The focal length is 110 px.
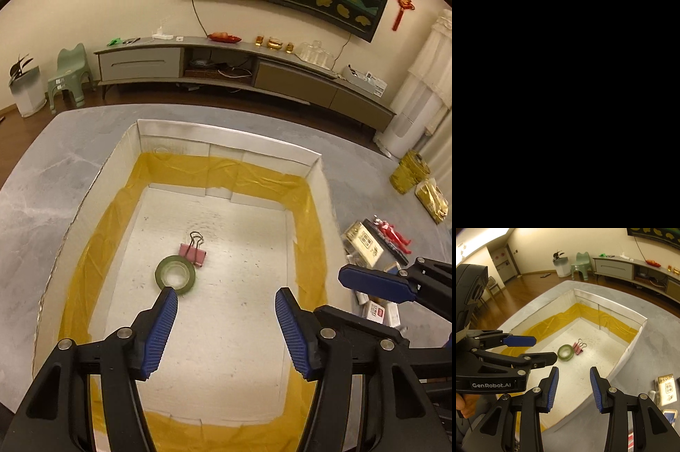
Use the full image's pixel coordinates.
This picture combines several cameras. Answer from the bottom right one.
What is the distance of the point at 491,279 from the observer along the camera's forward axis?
2.75 metres

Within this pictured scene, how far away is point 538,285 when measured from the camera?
218.6cm

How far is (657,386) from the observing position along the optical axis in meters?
0.17

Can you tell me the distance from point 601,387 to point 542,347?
0.916ft

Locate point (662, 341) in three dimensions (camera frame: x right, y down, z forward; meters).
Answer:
(0.299, 0.004, 0.237)

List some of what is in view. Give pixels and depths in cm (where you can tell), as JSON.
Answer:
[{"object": "green tape roll", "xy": [566, 354], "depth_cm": 29.4}, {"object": "white pack", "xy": [667, 390]}, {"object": "white box", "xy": [617, 309], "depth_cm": 20.9}, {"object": "pink binder clip", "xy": [578, 348], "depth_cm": 29.1}]

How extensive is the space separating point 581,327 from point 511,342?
24.6cm

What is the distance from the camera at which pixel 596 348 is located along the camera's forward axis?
11.49 inches

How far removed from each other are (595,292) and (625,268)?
108.6 cm

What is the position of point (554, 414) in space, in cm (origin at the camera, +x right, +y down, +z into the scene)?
(-3.5, 17.7, 20.6)

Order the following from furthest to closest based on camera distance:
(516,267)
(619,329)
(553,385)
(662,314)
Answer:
(516,267), (662,314), (619,329), (553,385)

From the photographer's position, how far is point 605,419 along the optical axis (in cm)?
17.3

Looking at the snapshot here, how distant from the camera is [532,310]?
520mm

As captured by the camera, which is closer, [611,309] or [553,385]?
[553,385]

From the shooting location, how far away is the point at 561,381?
257 mm

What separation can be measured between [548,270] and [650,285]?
2868 mm

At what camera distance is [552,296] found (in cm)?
57.1

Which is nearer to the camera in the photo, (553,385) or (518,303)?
(553,385)
